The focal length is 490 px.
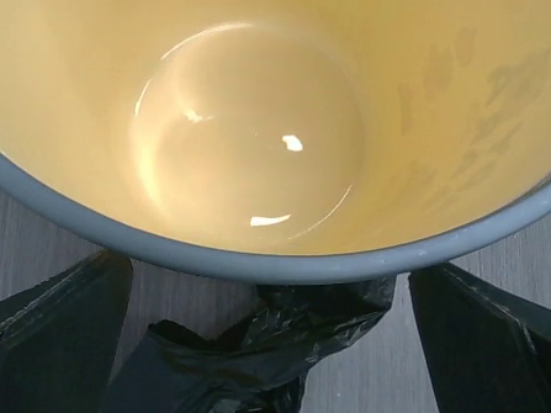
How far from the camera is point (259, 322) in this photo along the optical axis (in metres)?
0.287

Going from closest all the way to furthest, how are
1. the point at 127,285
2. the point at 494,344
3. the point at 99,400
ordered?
1. the point at 494,344
2. the point at 99,400
3. the point at 127,285

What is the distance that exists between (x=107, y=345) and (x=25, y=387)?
0.143 ft

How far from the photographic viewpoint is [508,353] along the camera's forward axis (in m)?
0.088

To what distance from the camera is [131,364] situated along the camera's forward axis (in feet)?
0.906

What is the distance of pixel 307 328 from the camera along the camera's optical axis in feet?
0.877

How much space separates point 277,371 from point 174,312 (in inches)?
4.89

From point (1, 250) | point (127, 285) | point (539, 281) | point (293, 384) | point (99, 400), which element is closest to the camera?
point (99, 400)

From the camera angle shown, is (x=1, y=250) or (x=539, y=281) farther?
(x=539, y=281)

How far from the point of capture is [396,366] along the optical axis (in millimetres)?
363

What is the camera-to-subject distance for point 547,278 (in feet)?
1.273

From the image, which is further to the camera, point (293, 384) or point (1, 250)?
point (1, 250)

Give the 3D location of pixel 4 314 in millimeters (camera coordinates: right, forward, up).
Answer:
(-52, 92, -21)

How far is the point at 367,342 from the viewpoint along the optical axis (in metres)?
0.364

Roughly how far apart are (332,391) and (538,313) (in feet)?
0.934

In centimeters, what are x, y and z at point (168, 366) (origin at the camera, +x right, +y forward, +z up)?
(-5.8, 26.3, -8.7)

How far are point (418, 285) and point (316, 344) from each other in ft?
0.423

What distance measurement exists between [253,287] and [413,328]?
12.7cm

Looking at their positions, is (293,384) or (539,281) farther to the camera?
(539,281)

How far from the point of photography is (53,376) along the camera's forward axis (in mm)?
99

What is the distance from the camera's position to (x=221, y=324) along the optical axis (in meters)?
0.354

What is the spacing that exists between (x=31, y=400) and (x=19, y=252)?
29.2cm

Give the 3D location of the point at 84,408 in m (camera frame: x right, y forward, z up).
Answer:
(-0.045, 0.115, -0.048)
